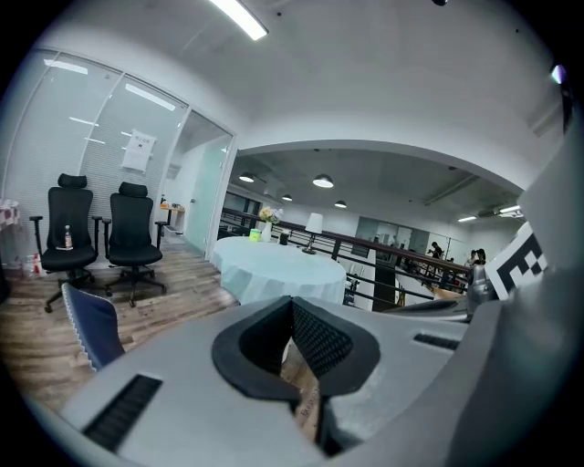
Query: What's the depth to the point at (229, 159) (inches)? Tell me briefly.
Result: Seen from the camera, the point at (229, 159) lies at a depth of 86.2 in.
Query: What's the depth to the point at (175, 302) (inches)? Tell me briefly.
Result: Seen from the camera, the point at (175, 302) lies at a depth of 40.0 in.
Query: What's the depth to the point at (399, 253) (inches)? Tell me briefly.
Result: Seen from the camera, the point at (399, 253) lies at a depth of 50.9 in.
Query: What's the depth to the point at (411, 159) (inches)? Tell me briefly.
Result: Seen from the camera, the point at (411, 159) lies at a depth of 114.5 in.
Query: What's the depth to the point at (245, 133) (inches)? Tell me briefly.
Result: Seen from the camera, the point at (245, 133) lies at a depth of 90.1 in.
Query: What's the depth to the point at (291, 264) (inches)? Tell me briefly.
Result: Seen from the camera, the point at (291, 264) lies at a depth of 32.6 in.
